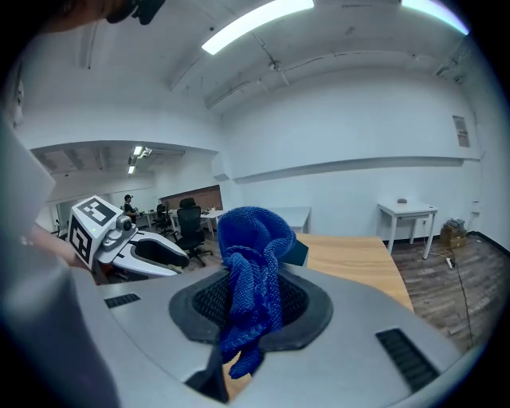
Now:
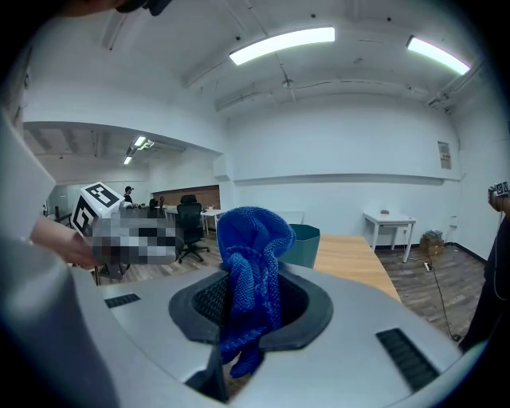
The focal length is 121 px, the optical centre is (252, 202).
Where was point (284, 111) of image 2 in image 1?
[278, 97]
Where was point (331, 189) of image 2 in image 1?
[339, 178]
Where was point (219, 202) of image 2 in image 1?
[221, 203]
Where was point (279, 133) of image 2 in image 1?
[275, 122]
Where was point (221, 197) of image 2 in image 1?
[222, 197]
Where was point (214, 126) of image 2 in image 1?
[207, 124]
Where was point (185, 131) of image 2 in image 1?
[174, 133]
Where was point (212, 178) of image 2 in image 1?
[212, 179]
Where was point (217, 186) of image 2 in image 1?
[217, 187]
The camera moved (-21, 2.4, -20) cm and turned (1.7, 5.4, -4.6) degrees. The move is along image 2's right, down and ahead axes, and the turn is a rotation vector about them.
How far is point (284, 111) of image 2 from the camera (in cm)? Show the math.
Match in image 1: (278, 97)
Lens distortion: too large to triangulate
Depth ≈ 221.6 cm
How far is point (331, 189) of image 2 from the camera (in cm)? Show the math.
Match in image 1: (339, 178)
Lens distortion: too large to triangulate
Depth ≈ 212.6 cm
